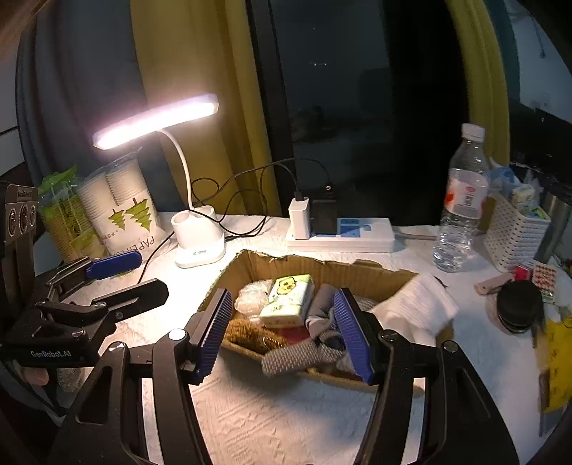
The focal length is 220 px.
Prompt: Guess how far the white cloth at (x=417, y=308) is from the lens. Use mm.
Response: 158 millimeters.

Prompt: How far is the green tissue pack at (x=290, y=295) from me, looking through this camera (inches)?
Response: 9.1 inches.

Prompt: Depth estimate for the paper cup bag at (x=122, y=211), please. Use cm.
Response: 33.6 centimeters.

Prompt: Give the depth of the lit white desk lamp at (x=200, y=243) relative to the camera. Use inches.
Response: 16.3 inches.

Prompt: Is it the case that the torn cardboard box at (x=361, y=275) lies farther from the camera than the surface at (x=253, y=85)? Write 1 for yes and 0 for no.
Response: 0

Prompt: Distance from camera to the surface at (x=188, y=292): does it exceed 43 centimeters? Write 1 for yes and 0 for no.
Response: 0

